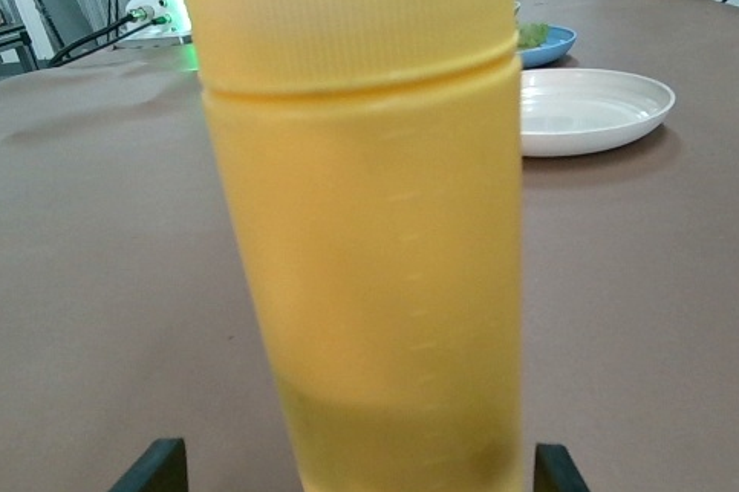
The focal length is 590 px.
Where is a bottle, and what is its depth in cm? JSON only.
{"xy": [361, 101], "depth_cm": 9.2}
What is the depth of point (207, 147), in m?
0.544
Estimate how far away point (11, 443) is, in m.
0.232
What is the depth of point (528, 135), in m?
0.417
